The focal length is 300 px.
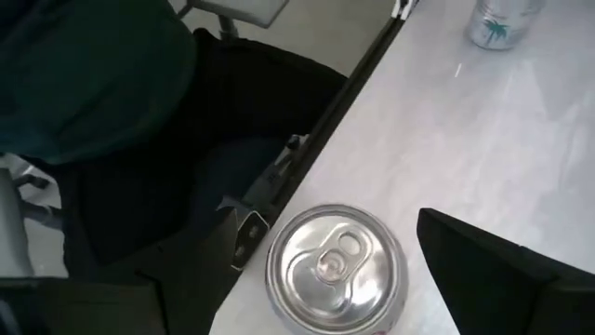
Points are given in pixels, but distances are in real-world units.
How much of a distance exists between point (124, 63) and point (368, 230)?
0.980 ft

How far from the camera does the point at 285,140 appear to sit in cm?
32.6

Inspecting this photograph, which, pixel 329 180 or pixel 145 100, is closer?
pixel 329 180

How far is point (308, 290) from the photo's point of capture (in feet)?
0.71

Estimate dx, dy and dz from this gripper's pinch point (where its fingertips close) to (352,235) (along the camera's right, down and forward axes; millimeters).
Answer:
(30, 34, 127)

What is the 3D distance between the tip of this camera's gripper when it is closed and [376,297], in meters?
0.13

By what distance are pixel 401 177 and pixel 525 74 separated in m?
0.18

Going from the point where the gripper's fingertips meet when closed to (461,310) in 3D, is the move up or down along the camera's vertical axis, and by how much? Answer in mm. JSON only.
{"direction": "down", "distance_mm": 20}

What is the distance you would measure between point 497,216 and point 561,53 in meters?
0.20

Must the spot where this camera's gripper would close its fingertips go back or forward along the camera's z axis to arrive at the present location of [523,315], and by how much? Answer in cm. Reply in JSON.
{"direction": "back", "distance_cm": 4.7}

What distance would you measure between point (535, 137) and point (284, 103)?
25.0 cm

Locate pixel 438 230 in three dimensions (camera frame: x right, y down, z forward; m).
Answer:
(0.042, 0.019, 0.092)

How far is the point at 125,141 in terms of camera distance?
34.8cm

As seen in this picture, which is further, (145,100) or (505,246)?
(145,100)

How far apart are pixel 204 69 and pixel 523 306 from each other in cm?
41.5

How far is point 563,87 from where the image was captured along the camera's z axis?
29.4 cm

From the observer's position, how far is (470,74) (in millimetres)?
315

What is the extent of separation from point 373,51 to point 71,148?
1.155ft

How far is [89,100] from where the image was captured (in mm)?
304

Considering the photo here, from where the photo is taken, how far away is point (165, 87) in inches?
14.39

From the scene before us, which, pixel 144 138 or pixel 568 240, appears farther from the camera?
pixel 144 138

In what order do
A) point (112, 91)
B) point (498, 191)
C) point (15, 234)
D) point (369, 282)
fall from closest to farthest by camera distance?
point (369, 282), point (498, 191), point (112, 91), point (15, 234)

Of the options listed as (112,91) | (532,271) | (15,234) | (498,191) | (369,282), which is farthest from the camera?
(15,234)

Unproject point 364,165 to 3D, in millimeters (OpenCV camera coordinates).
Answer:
(60, -4, 284)

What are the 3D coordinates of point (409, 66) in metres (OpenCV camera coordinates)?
(0.120, -0.112, 0.330)

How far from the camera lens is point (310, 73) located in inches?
14.63

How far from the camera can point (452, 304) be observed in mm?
86
